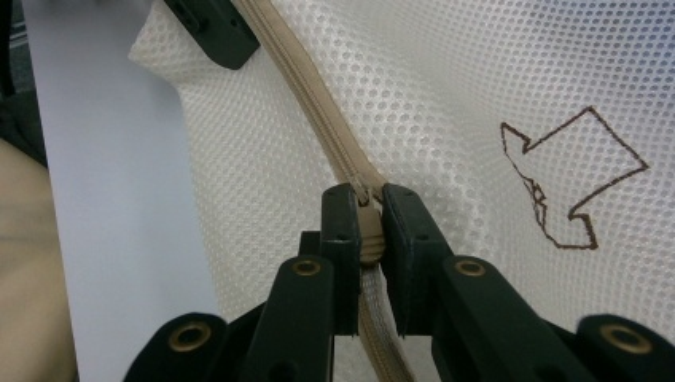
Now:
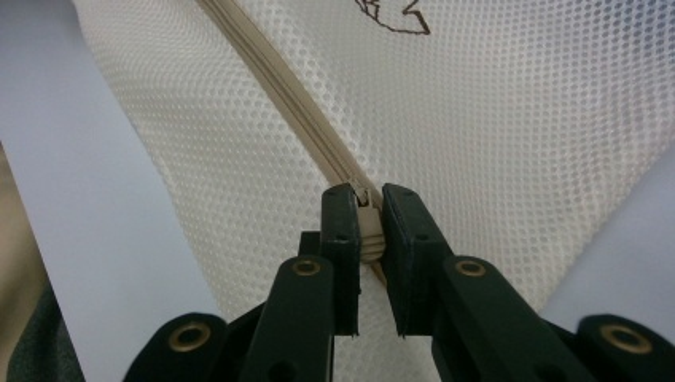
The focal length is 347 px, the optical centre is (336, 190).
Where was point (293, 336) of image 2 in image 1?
on the gripper
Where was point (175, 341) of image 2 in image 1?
on the gripper
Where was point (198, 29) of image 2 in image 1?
hidden
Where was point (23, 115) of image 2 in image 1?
[89, 207]
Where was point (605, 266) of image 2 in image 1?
out of view
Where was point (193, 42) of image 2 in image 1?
hidden
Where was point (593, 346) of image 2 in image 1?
on the gripper
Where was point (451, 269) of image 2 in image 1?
on the gripper
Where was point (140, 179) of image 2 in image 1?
hidden
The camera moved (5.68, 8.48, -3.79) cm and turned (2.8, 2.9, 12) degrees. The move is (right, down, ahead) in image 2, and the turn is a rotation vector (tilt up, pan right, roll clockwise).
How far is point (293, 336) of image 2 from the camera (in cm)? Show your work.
Match in image 1: it moves with the camera, so can't triangulate
Estimated depth ~ 5.2 cm
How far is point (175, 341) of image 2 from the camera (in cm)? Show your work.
Match in image 1: it moves with the camera, so can't triangulate
Estimated depth ~ 5.4 cm
